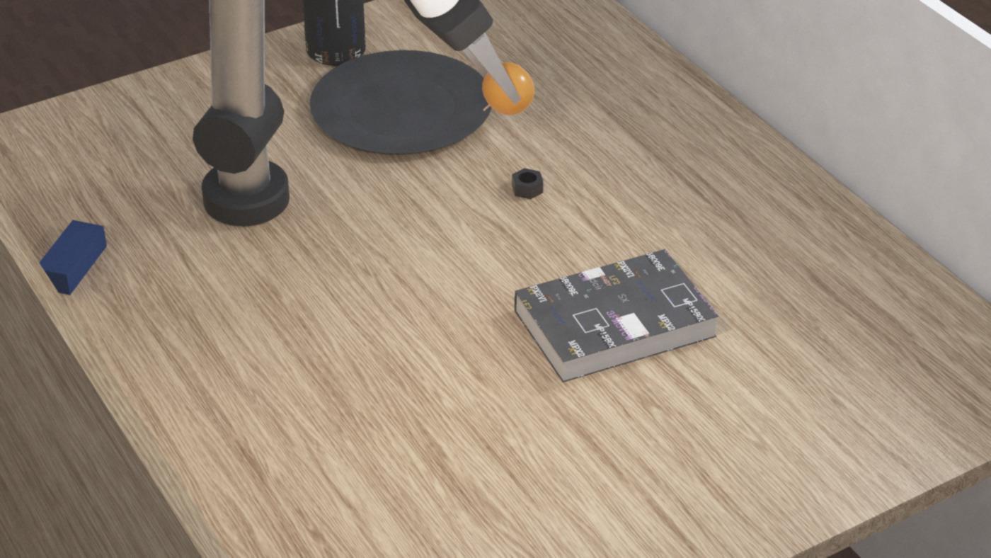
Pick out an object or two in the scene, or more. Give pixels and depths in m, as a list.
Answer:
- nut (527, 183): 2.484 m
- plate (400, 101): 2.661 m

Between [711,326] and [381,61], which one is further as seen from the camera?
[381,61]

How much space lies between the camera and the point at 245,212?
2.426m

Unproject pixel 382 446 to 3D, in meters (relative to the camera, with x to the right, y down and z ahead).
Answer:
(-0.129, 0.192, 2.132)

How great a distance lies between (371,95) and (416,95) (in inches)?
2.56

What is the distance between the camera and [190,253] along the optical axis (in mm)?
2401

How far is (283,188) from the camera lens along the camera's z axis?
2.452 m

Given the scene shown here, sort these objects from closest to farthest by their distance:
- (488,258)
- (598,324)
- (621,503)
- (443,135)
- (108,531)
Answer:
(108,531), (621,503), (598,324), (488,258), (443,135)

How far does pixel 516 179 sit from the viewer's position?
2491 mm

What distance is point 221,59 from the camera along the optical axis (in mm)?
2304

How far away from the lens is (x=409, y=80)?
106.40 inches

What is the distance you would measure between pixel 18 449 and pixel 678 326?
817 millimetres

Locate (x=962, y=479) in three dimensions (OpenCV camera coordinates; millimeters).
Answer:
(527, 227, 2104)

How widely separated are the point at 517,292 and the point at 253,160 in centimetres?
38.4

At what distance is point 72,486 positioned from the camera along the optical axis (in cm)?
201.5

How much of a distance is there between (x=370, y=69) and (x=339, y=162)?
0.218m

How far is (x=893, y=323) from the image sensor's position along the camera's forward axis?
2.298m

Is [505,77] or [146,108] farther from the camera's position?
[146,108]
